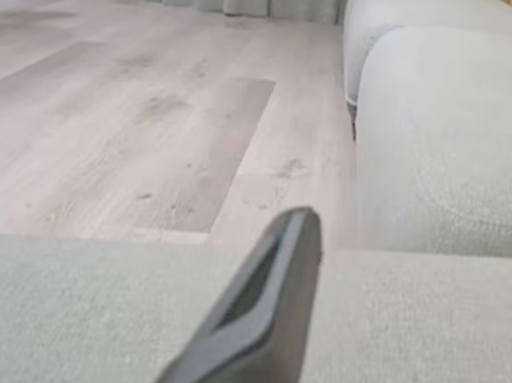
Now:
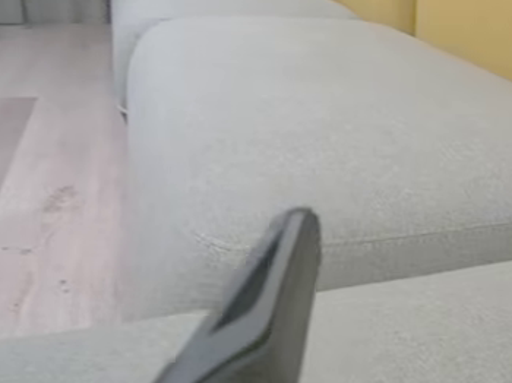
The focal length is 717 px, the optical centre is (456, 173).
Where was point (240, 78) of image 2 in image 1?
[469, 82]
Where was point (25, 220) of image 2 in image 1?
[261, 181]
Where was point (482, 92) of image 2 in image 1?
out of view
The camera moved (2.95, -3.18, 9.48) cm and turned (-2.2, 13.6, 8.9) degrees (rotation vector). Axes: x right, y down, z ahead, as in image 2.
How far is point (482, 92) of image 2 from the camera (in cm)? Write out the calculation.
In image 1: out of view, so can't triangulate
Estimated depth: about 95.6 cm
